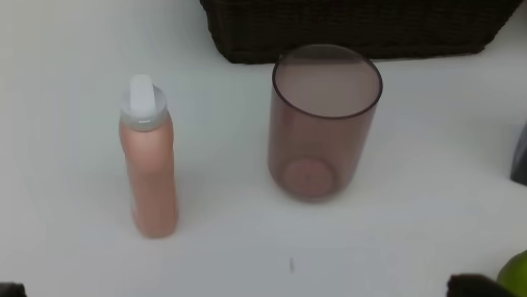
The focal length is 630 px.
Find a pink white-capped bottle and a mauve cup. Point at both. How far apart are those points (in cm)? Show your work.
Pink white-capped bottle: at (149, 165), depth: about 38.3 cm
Mauve cup: at (321, 122), depth: about 38.3 cm
Difference in the image plane: about 10.7 cm
Depth difference = 38.3 - 38.3 = 0.0 cm
Distance = sqrt(difference in the image plane^2 + depth difference^2) = sqrt(10.7^2 + 0.0^2) = 10.7 cm
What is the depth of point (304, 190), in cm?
44.4
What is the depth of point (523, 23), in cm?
59.1
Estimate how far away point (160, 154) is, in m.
0.382
